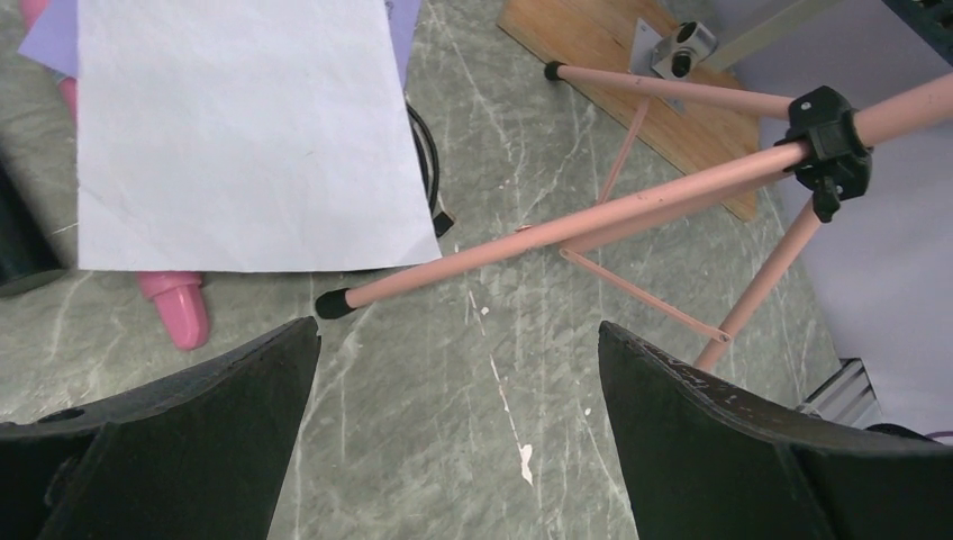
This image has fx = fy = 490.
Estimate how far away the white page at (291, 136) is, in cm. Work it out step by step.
Physical span: about 20.7 cm
Opposite edges: (79, 136), (410, 136)
Apparent span = 410 - 79 = 331 px
Distance = focal length * physical span / apparent span = 490 * 20.7 / 331 = 30.6 cm
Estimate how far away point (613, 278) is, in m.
0.408
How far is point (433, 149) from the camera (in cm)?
42.7
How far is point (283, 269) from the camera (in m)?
0.298
